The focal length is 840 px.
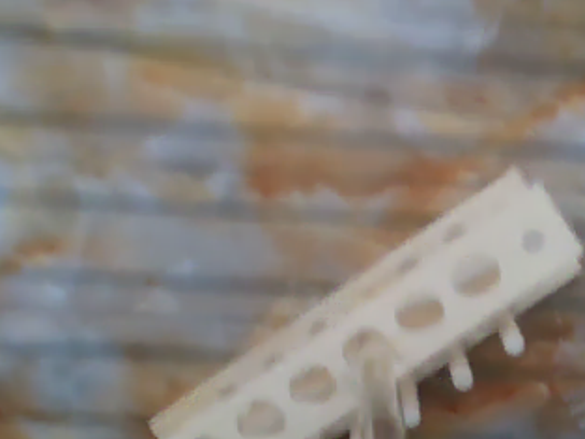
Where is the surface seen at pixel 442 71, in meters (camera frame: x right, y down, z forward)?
(0.075, -0.075, 0.424)

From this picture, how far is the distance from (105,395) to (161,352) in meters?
0.040

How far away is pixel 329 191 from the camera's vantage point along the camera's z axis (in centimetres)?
44.0

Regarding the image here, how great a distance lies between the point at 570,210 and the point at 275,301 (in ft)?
0.536

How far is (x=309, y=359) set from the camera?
37.1 cm

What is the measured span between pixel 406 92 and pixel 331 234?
83 millimetres

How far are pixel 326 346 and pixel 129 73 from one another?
0.175 metres

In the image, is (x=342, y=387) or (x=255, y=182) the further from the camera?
(x=255, y=182)

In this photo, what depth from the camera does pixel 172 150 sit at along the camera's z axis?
445 millimetres

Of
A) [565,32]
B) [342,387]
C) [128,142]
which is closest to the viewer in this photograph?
[342,387]

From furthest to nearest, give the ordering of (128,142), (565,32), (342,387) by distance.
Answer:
(128,142) > (565,32) > (342,387)

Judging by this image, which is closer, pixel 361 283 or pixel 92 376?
pixel 361 283

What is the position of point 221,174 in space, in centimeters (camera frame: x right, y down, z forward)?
(-3.6, -2.3, 44.4)

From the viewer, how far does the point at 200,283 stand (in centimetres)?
45.5

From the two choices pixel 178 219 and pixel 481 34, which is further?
pixel 178 219

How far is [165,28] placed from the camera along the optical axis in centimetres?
43.4

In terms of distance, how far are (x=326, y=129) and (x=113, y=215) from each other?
120 millimetres

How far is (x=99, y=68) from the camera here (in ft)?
1.446

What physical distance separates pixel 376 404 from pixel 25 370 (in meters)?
0.205

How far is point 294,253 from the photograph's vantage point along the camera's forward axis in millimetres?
447

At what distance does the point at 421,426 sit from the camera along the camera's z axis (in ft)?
1.502

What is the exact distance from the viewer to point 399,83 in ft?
1.401

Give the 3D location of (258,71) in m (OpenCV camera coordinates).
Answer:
(-0.016, -0.074, 0.433)
